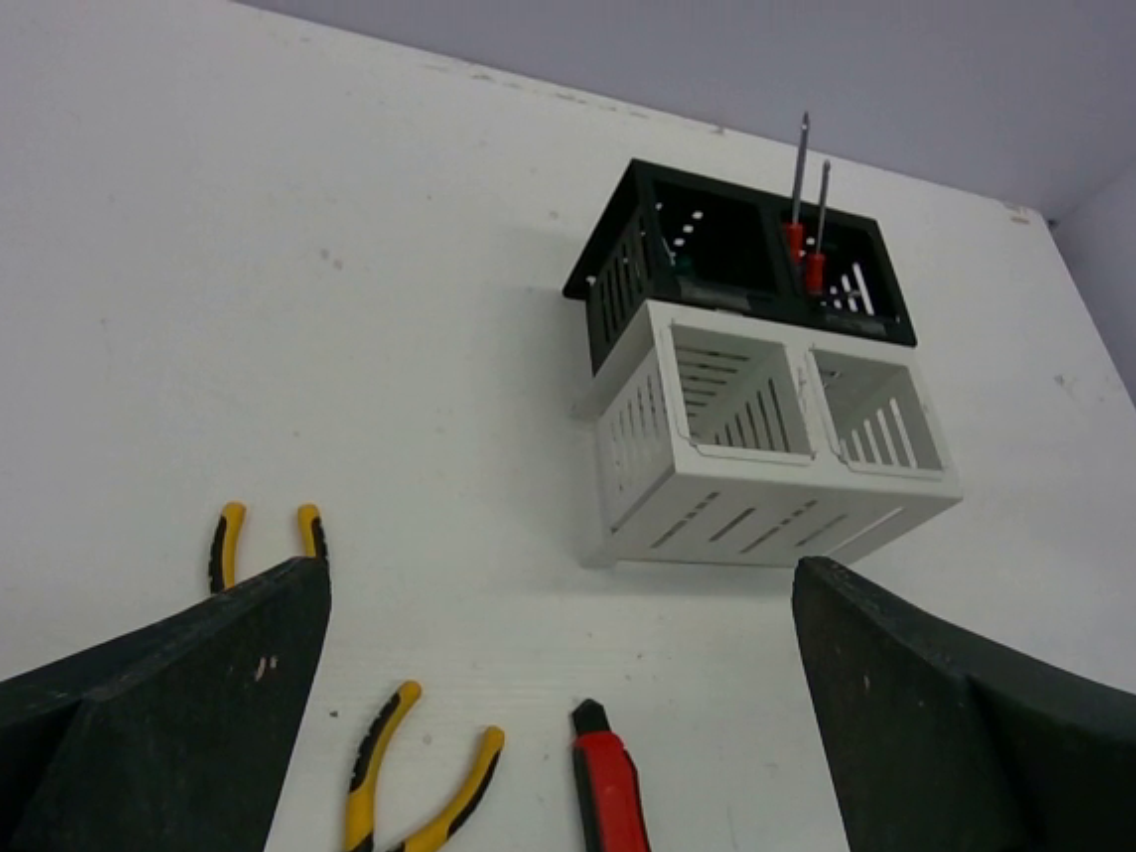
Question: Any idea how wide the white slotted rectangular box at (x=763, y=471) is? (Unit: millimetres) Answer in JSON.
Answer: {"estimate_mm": 203}

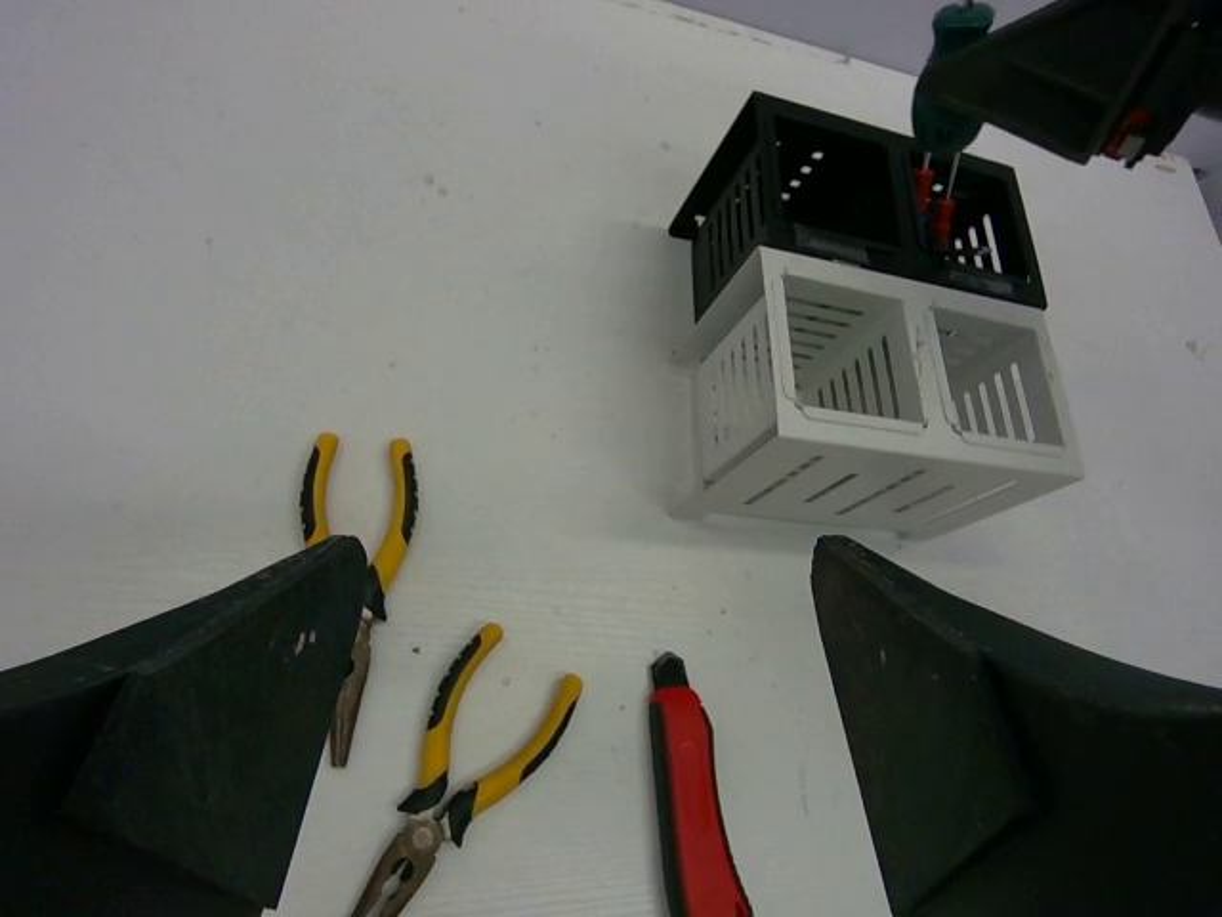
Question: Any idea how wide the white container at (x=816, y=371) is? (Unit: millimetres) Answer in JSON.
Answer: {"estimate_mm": 202}

